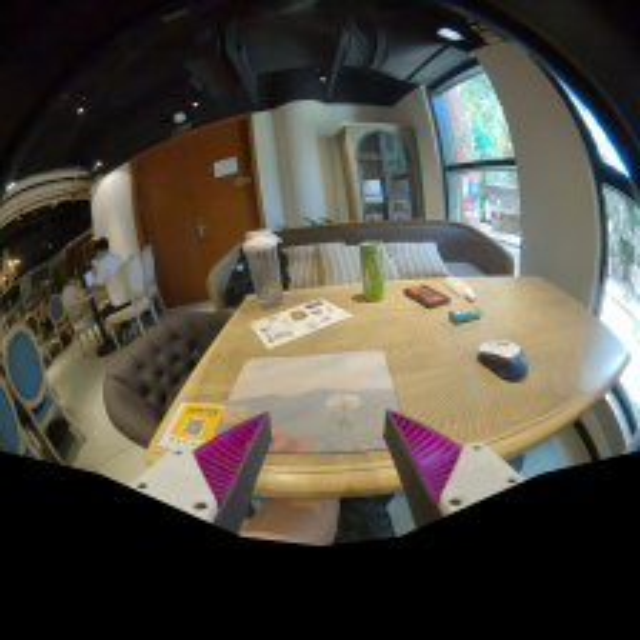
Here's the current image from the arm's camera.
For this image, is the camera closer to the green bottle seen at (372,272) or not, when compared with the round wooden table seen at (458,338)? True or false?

false

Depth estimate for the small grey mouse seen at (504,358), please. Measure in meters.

0.323 meters

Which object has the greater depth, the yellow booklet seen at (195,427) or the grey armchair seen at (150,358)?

the grey armchair

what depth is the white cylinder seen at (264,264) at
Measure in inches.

24.9 inches

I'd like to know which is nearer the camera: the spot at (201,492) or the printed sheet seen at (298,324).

the spot at (201,492)

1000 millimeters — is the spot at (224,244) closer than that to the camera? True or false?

false

